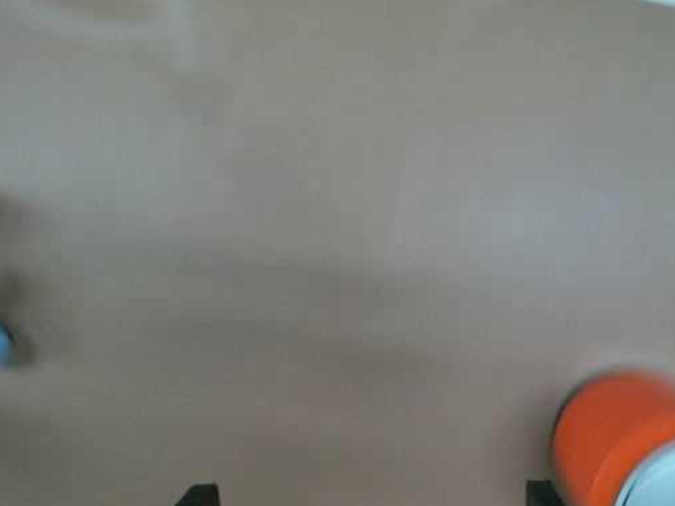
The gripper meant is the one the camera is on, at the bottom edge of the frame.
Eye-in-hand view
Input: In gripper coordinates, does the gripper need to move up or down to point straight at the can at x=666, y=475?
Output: down
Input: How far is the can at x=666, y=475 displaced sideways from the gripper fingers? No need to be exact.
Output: right 22 cm
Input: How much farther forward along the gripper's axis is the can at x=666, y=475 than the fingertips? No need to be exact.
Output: roughly 25 cm
